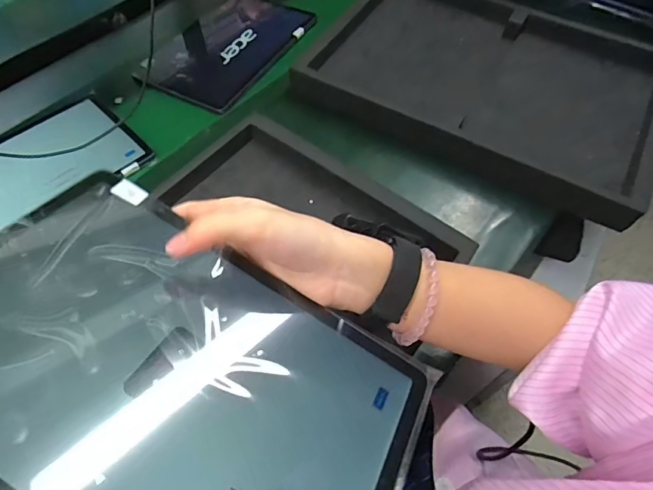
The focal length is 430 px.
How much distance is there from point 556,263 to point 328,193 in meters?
0.355

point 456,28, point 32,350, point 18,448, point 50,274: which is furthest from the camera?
point 456,28

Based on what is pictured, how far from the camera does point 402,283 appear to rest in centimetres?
28.1

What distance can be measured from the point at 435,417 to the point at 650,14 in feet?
2.096

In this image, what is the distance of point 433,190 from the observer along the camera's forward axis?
50.5 centimetres

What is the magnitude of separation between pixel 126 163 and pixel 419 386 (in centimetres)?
41.6

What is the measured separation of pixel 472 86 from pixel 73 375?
56.8 centimetres

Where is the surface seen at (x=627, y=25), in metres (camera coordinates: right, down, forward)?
(0.462, -0.338, 0.670)

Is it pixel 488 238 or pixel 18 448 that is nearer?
pixel 18 448

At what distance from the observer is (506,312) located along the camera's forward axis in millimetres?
319

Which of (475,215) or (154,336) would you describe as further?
(475,215)

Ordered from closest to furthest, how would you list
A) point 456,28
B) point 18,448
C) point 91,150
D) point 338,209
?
1. point 18,448
2. point 338,209
3. point 91,150
4. point 456,28

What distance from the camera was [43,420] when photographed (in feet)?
0.635

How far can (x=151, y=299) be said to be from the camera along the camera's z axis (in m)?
0.243

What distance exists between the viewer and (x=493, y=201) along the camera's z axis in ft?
1.647

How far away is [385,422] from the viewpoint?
24.4 centimetres

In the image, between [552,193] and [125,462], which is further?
[552,193]

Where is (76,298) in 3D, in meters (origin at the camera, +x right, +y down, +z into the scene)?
(-0.134, 0.028, 0.230)

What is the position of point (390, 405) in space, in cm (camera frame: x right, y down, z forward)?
(3.6, 9.1, 25.1)

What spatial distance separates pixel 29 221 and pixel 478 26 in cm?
60.0

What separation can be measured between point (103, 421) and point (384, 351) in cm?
15.7

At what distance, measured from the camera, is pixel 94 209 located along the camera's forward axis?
26.6 centimetres

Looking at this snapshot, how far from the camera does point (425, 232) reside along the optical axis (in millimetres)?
424
